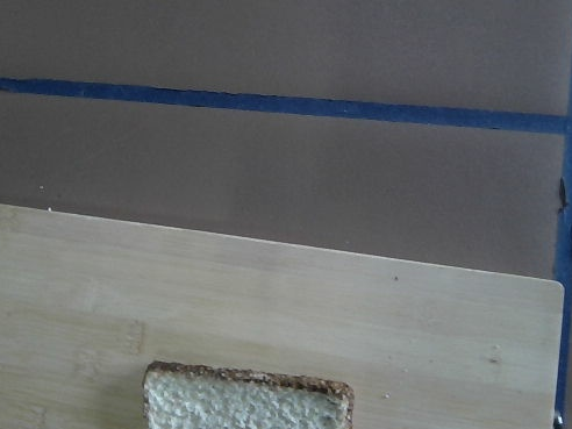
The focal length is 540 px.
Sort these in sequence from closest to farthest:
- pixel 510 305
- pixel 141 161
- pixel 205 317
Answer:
pixel 510 305 < pixel 205 317 < pixel 141 161

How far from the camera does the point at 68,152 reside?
34.1 centimetres

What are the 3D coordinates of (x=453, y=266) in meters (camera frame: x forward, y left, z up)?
(0.293, -0.091, -0.029)

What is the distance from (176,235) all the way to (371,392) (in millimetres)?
140

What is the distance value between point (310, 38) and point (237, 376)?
0.199 meters

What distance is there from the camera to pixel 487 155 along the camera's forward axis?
29.9 cm

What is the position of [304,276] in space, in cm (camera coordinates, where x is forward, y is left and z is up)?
(29.8, -1.0, -3.4)

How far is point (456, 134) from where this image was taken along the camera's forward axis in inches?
11.95

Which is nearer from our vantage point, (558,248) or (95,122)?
(558,248)

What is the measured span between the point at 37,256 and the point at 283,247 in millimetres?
151

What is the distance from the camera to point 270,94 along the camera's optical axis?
0.323 metres

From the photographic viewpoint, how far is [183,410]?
0.287 metres

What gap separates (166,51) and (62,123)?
82mm

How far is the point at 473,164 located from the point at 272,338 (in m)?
0.147

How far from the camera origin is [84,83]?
1.133 feet

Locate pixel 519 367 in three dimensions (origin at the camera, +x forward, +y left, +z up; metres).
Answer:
(0.274, -0.119, -0.078)

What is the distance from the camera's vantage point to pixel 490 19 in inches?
12.13

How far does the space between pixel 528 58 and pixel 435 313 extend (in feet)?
0.496

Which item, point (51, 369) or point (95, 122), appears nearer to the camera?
point (51, 369)

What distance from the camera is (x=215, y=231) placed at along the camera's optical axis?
31.8 centimetres

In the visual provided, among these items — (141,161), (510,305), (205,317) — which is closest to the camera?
(510,305)

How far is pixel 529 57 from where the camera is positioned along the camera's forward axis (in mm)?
302

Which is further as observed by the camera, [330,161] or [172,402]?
[330,161]
